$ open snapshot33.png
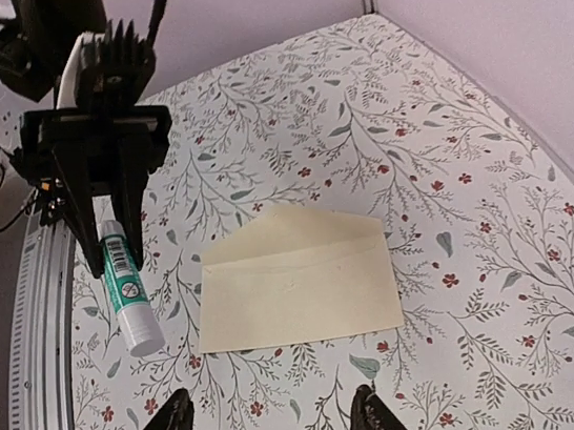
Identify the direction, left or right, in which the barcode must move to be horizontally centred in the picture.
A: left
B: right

B

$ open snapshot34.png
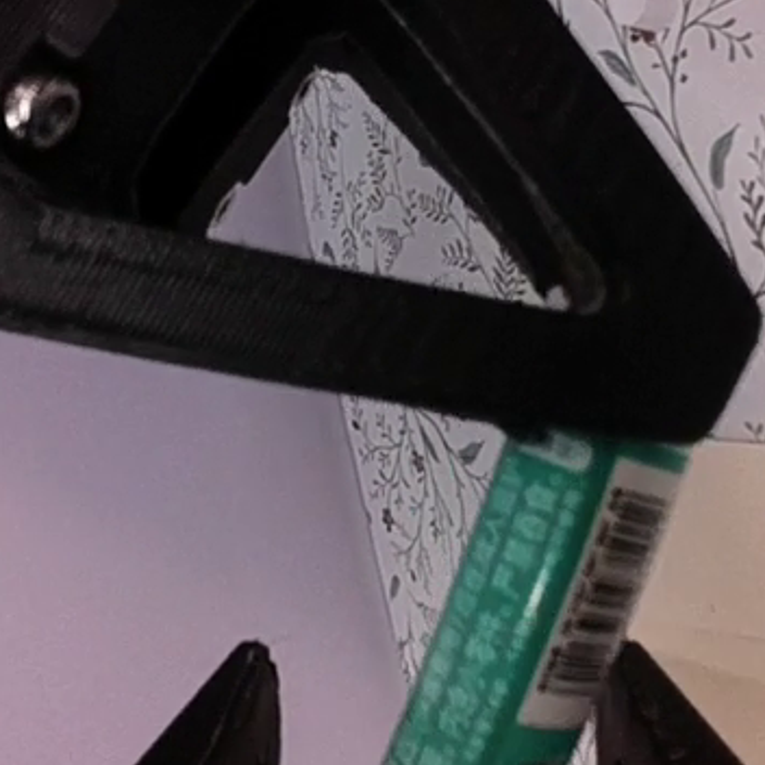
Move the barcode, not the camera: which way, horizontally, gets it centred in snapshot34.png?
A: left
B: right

A

